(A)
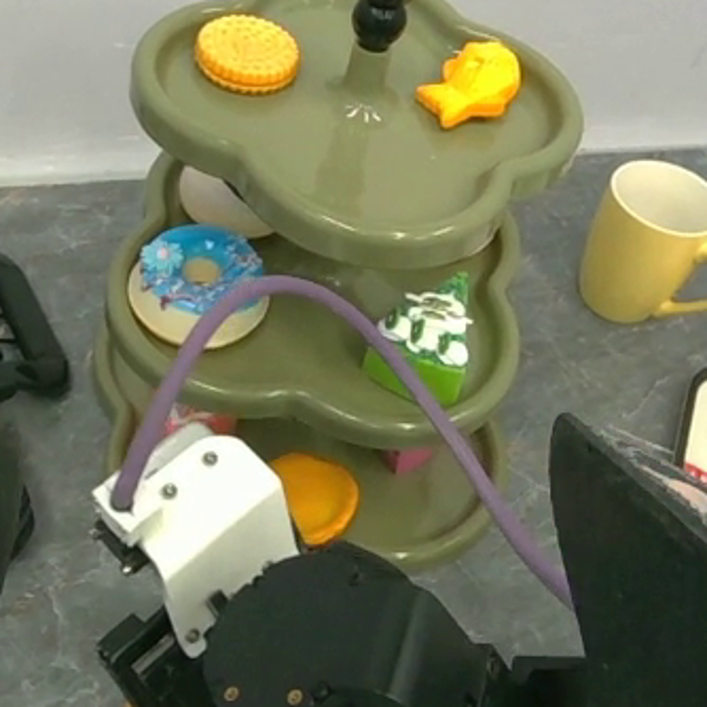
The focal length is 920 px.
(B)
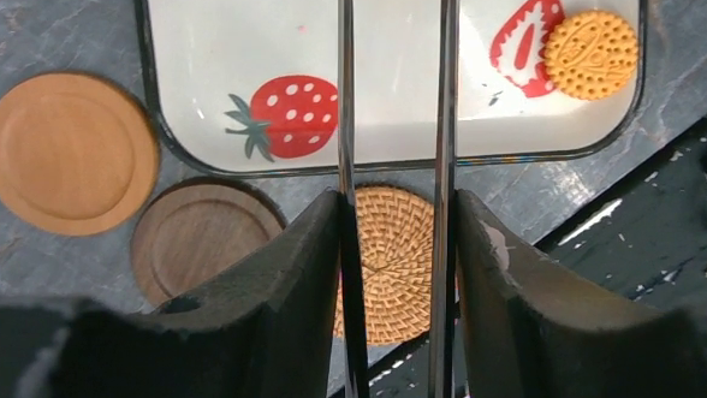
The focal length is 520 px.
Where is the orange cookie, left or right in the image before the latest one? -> Left.
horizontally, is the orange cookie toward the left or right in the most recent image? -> Right.
